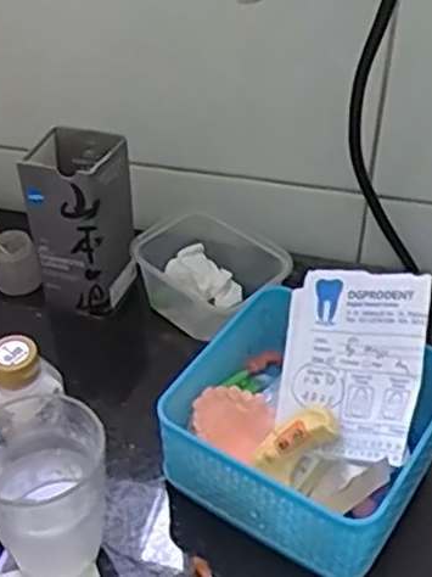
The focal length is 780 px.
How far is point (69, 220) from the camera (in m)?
0.537
